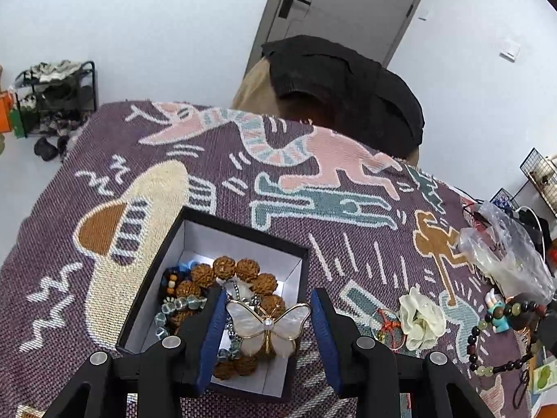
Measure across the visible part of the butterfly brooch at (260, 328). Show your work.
True span ≈ 3.2 cm
Edge pixels: (233, 327), (301, 330)
Span in pixels = √((301 - 233)² + (330 - 327)²) = 68 px
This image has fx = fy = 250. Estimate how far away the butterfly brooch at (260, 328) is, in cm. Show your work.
Distance = focal length · true span / span in pixels = 250 · 3.2 / 68 = 11.8 cm
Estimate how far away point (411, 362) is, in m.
0.07
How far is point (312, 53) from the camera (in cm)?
49.7
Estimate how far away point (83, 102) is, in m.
1.16
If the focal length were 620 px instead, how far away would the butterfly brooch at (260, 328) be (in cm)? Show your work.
Distance = focal length · true span / span in pixels = 620 · 3.2 / 68 = 29.2 cm
